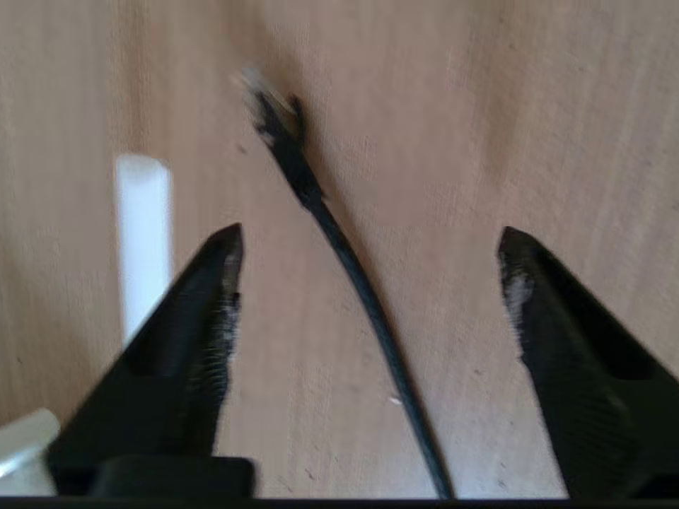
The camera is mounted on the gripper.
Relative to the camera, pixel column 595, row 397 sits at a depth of 7.1 centimetres.
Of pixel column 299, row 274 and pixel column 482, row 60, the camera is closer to pixel column 482, row 60.
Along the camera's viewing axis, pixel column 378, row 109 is 13.5 centimetres out.
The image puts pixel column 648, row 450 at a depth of 6.1 centimetres.
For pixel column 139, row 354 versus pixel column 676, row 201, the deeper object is pixel column 676, row 201.
